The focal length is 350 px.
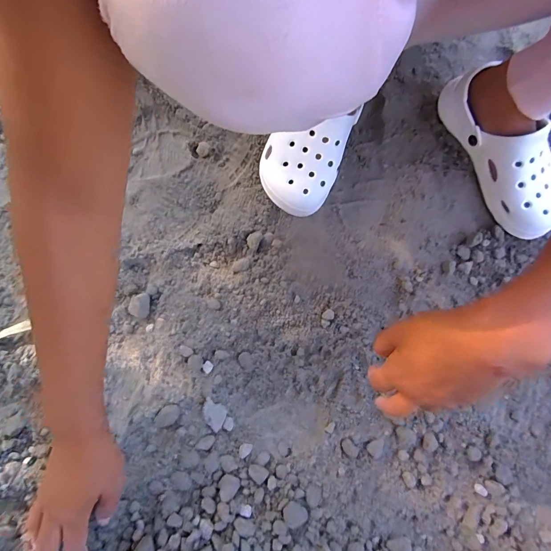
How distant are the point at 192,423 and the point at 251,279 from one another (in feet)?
0.642

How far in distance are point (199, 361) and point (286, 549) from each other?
0.752ft

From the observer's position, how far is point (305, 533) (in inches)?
15.11

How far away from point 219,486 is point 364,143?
0.498 meters

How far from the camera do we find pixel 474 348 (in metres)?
0.223

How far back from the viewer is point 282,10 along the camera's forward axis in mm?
124

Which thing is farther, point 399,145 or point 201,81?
point 399,145

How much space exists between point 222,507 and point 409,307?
33.9 cm

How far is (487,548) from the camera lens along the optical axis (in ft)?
1.286

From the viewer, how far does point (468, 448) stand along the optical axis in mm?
432

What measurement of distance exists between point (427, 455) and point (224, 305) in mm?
315

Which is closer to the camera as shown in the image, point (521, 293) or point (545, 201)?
point (521, 293)

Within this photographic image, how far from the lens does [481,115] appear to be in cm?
45.2

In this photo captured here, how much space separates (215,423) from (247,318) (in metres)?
0.133

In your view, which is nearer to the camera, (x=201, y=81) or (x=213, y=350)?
(x=201, y=81)

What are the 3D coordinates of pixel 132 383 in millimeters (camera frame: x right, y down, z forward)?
(-184, 138, 443)

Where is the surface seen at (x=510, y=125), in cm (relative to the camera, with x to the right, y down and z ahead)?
(29.9, -19.1, 43.9)

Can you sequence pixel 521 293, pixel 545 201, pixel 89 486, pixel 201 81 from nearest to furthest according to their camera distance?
pixel 201 81, pixel 521 293, pixel 89 486, pixel 545 201

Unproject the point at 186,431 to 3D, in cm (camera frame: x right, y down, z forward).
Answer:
(-10.9, 19.1, 42.3)

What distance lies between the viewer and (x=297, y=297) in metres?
0.471

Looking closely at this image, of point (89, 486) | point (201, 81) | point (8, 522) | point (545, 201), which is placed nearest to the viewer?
point (201, 81)

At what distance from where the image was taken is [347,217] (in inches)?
19.59

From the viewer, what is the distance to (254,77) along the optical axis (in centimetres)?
14.8
